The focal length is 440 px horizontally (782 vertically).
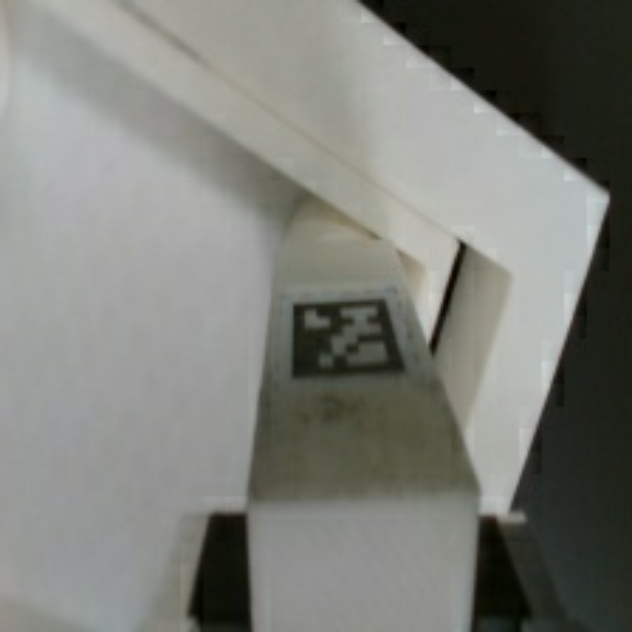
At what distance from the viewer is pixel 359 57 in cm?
10.5

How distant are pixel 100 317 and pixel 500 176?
0.403 feet

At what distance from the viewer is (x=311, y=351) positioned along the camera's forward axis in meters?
0.075

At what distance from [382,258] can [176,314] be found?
0.234 feet

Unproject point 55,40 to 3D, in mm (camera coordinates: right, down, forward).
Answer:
(-75, -43, 127)

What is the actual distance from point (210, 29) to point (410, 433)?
2.83 inches

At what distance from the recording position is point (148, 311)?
0.145 m

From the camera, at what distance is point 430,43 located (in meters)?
0.134

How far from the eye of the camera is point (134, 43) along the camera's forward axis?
103mm

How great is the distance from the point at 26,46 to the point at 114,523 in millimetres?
92

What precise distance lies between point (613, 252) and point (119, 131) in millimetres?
160

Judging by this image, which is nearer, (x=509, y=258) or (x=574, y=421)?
(x=509, y=258)

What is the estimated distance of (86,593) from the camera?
0.167 m

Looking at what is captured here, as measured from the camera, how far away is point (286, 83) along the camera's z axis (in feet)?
0.347

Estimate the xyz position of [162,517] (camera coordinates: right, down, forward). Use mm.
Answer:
(-57, 42, 161)

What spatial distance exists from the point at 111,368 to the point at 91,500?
3.1 centimetres

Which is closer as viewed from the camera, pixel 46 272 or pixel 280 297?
pixel 280 297

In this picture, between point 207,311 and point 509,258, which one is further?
point 207,311

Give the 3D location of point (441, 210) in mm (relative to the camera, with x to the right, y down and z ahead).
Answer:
(31, -15, 114)

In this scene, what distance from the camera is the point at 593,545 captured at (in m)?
0.174

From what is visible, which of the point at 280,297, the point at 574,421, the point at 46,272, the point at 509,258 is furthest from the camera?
the point at 574,421

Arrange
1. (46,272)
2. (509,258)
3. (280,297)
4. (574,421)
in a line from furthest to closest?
(574,421), (46,272), (509,258), (280,297)

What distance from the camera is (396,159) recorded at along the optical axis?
0.111 meters
